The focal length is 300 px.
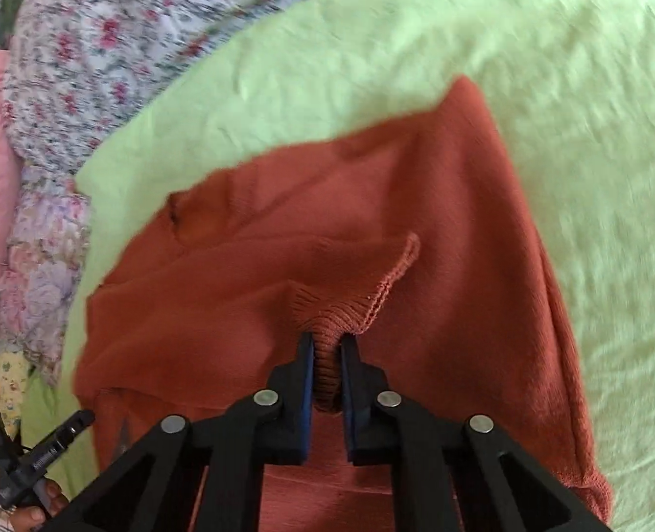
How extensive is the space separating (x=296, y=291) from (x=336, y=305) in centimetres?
3.3

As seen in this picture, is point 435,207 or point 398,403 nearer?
point 398,403

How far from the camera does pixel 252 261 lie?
17.0cm

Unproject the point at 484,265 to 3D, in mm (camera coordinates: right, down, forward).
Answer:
(65, 0, 114)

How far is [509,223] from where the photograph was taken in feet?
0.357

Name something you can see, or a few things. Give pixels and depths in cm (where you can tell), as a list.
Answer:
- green sheet (571, 86)
- rust-orange sweater (450, 243): 12.3 cm

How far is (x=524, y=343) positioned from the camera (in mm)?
93

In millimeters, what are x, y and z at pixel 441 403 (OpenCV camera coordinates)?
(47, 56, 109)

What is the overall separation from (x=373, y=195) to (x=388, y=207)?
0.50 inches

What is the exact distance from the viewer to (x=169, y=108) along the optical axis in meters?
0.291

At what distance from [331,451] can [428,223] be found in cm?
11.2

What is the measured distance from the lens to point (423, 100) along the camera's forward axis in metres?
0.173

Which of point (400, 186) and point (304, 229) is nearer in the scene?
point (400, 186)

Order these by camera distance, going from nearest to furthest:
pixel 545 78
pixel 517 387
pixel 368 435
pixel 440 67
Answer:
pixel 368 435, pixel 517 387, pixel 545 78, pixel 440 67

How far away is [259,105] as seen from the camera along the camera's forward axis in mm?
237

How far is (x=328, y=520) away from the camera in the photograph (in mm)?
115

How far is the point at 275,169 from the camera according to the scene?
0.640 ft

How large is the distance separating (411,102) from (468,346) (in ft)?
0.521
